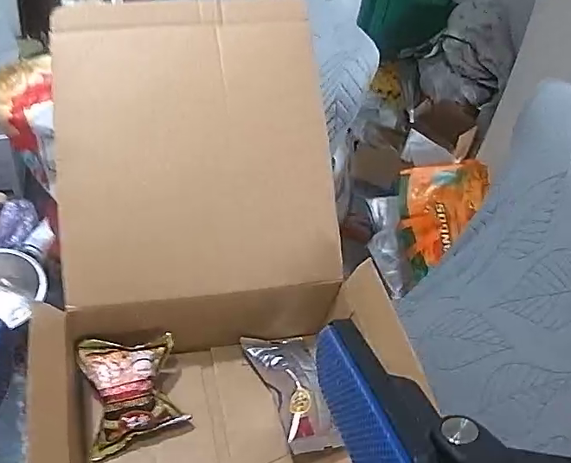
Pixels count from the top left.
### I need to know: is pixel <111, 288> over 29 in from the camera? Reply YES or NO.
NO.

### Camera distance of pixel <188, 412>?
The depth is 427 mm.

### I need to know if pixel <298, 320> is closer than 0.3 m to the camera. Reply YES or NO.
NO.

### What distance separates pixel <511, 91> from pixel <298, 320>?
Around 1450 mm.

